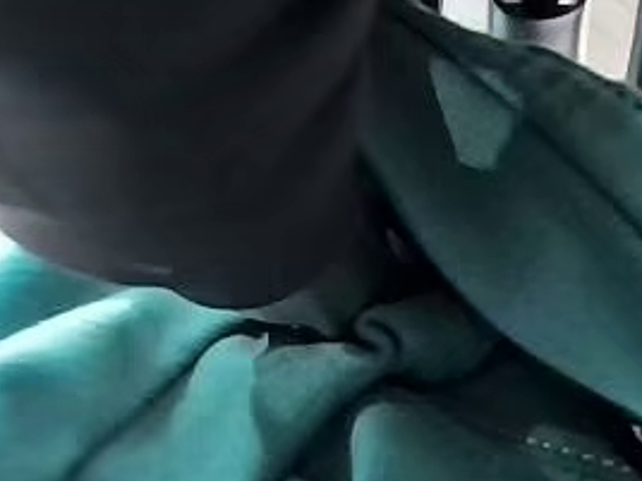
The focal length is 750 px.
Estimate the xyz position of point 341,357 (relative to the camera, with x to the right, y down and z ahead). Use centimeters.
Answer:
(0.2, 1.5, 9.3)

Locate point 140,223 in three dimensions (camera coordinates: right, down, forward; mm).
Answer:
(-17, -1, 79)

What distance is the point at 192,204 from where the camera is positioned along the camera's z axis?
0.251ft

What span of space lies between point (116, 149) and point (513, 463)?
0.05 m

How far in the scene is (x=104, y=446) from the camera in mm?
92

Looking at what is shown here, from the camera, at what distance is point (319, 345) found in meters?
0.10

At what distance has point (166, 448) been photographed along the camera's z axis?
90mm

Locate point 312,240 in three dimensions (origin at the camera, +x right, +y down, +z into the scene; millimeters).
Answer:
(-1, 0, 88)

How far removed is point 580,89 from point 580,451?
4.9 centimetres

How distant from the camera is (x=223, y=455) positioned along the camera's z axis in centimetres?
8.7

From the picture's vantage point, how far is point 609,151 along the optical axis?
0.324ft

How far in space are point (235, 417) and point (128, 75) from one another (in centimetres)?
4.1

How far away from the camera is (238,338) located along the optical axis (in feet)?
0.32

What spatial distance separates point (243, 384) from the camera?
0.09m

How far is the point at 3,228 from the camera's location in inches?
3.46

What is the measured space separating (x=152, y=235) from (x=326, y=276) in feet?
0.08
